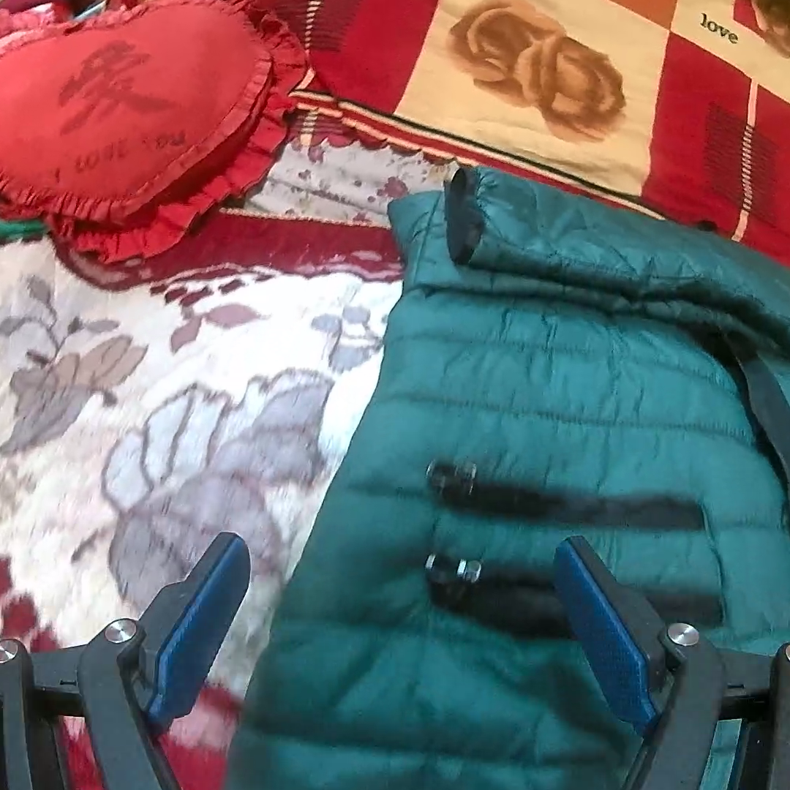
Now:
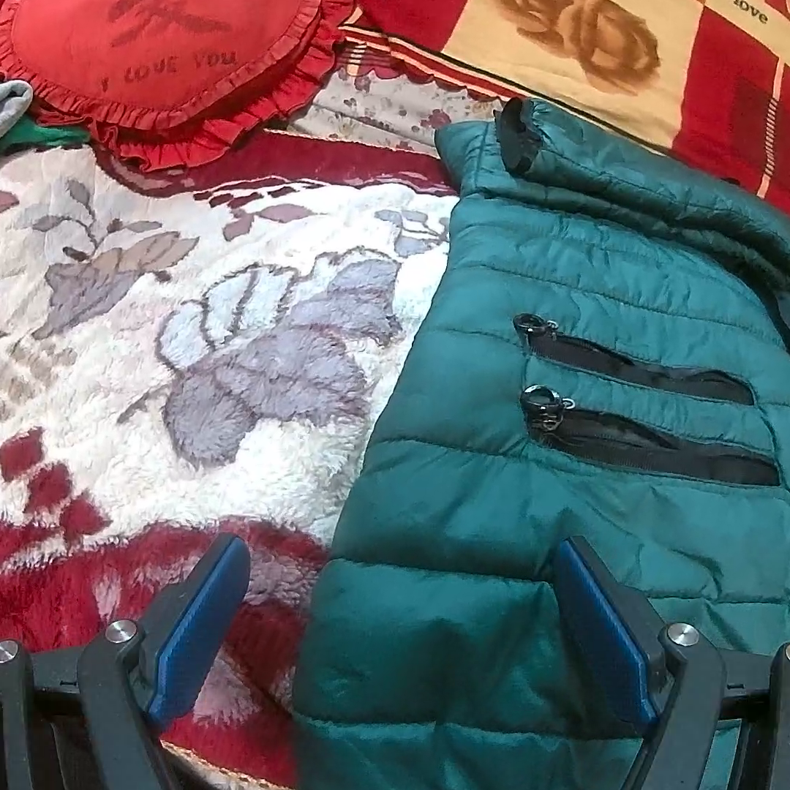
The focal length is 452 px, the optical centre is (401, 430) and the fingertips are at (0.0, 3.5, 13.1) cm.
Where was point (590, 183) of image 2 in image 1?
[539, 267]
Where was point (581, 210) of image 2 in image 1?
[533, 295]
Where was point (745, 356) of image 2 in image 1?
[701, 468]
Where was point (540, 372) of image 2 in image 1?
[450, 535]
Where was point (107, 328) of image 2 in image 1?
[60, 456]
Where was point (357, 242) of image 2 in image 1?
[288, 362]
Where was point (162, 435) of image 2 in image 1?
[108, 578]
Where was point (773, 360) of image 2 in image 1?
[734, 466]
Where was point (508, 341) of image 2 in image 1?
[420, 498]
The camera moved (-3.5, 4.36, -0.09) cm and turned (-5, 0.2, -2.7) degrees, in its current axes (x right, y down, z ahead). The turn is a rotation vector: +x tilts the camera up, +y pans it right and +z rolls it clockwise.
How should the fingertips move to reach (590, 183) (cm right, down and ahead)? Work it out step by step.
In image 1: (539, 267)
Lens distortion: too large to triangulate
Depth ≈ 23.9 cm
Right of the camera ≈ 12.1 cm
Down from the camera ≈ -15.8 cm
From the fingertips = (right, down, depth) - fingertips = (12.1, -15.8, 23.9) - (0.0, 3.5, 13.1) = (12.1, -19.3, 10.8) cm
Would closing now pinch that exact spot? no
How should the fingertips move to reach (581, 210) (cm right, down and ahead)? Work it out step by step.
In image 1: (533, 295)
Lens distortion: too large to triangulate
Depth ≈ 25.1 cm
Right of the camera ≈ 11.7 cm
Down from the camera ≈ -14.2 cm
From the fingertips = (right, down, depth) - fingertips = (11.7, -14.2, 25.1) - (0.0, 3.5, 13.1) = (11.7, -17.7, 12.0) cm
Would closing now pinch that exact spot? no
